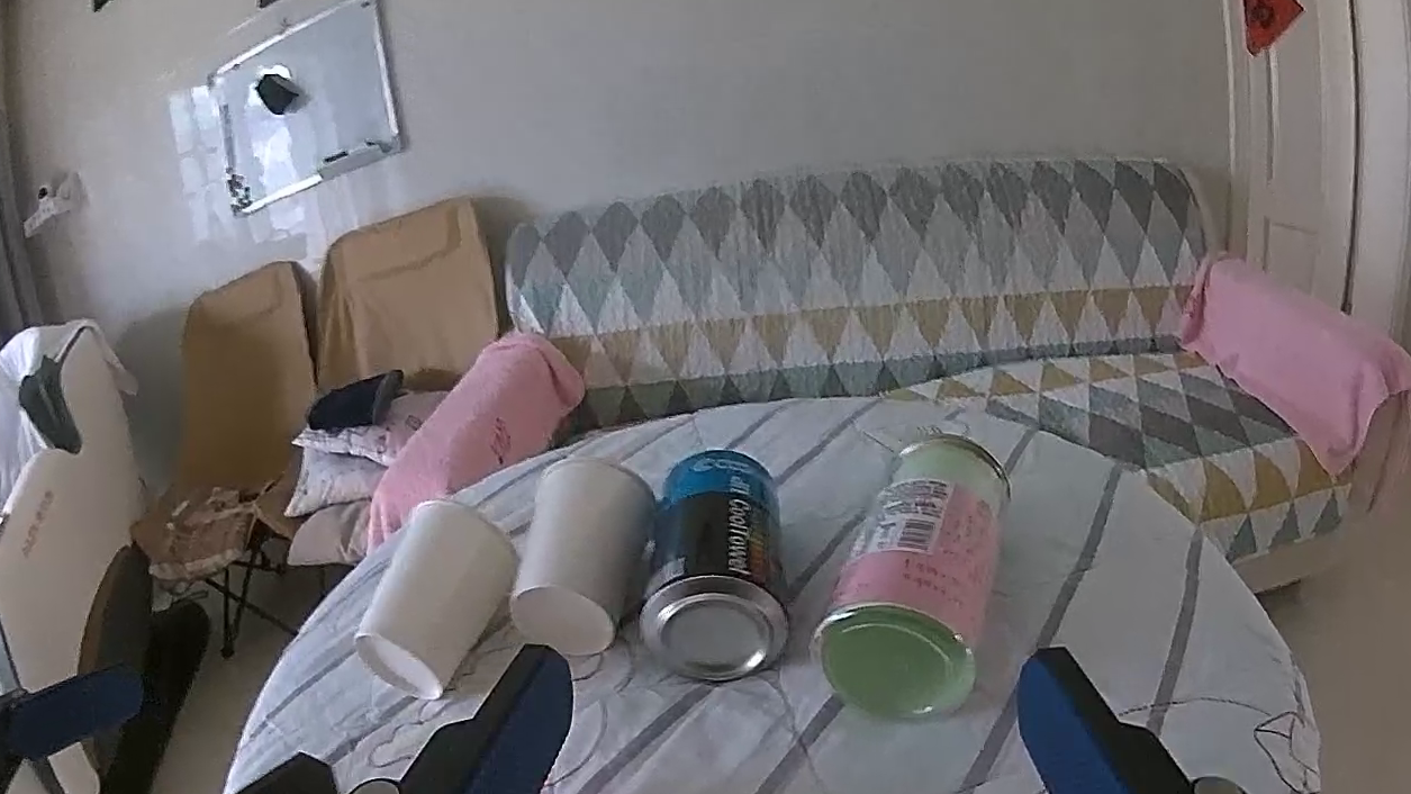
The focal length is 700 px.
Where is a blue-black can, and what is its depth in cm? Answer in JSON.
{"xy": [713, 617], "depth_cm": 28.0}
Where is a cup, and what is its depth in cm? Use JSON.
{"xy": [444, 587], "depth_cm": 30.3}
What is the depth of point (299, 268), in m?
1.381
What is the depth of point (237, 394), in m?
1.389
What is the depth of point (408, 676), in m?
0.289
